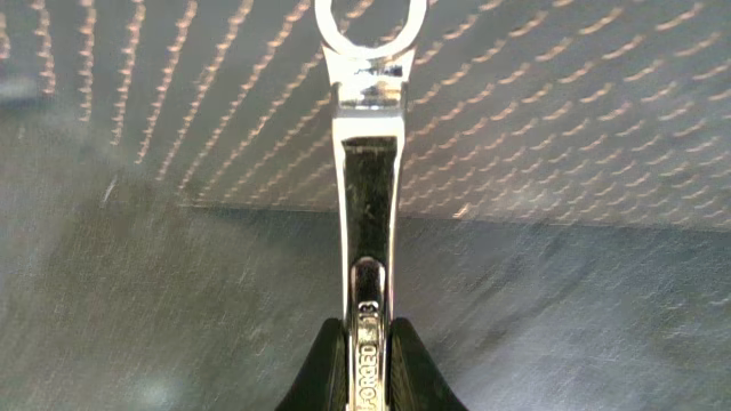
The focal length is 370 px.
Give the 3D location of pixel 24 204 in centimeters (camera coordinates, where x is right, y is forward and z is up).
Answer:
(-35.7, 39.3, 0.2)

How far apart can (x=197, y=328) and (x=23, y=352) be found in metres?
0.168

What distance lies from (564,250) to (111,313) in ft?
1.272

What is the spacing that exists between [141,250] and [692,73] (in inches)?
16.05

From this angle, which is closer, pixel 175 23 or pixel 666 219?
pixel 175 23

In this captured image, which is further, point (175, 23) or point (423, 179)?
point (423, 179)

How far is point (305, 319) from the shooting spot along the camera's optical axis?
0.298 metres

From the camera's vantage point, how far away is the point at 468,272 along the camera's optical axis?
0.290m

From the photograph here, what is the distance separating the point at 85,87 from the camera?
215 mm

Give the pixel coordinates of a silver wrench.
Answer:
(368, 171)

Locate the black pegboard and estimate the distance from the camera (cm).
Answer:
(548, 103), 17.9 cm

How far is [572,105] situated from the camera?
178 millimetres

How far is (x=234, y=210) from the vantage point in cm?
34.6

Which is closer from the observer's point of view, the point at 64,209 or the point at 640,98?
the point at 640,98

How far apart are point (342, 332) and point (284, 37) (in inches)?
5.21

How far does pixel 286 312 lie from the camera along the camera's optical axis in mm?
302

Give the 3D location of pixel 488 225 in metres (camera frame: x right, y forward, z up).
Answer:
(0.106, 0.301, -0.015)

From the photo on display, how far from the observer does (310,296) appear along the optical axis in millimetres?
304

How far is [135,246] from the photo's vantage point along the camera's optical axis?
0.351 meters
